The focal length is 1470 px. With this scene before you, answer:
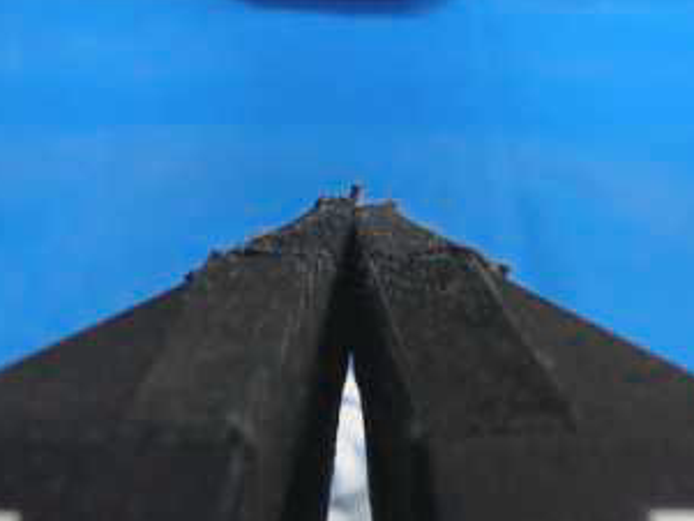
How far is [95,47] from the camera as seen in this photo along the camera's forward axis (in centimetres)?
71.2

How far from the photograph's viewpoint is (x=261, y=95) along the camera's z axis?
679 millimetres

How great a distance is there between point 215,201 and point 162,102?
8.2cm

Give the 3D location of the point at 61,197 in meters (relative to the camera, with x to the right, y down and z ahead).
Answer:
(-0.120, -0.027, 0.614)

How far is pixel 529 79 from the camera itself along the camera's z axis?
0.694 m

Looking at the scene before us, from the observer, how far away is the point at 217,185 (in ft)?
2.046

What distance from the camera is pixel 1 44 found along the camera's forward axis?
2.337 feet

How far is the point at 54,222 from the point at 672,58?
31.1 cm

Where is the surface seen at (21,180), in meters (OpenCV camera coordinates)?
(-0.139, -0.034, 0.623)

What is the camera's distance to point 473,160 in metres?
0.641

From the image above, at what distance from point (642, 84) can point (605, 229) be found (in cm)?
12.0

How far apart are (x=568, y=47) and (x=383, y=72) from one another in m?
0.095

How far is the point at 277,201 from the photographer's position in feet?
2.017

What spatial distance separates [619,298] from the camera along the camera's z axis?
56.7cm

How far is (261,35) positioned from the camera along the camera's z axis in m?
0.723

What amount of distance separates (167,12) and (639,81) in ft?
0.782

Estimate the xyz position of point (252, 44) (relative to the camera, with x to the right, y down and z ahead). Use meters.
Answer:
(-0.046, -0.106, 0.716)

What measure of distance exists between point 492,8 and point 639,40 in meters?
0.077
